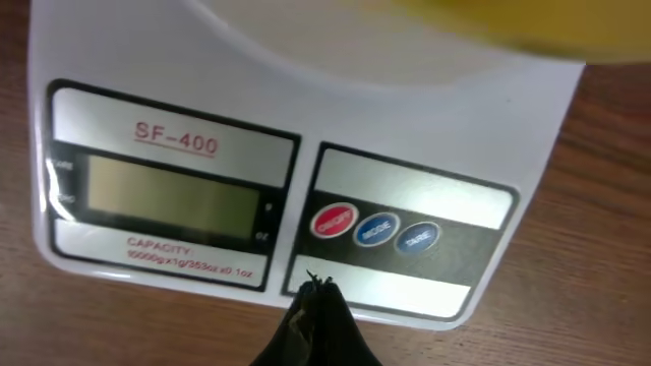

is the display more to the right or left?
left

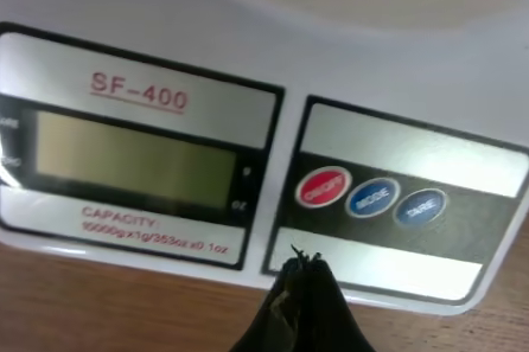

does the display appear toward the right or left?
left

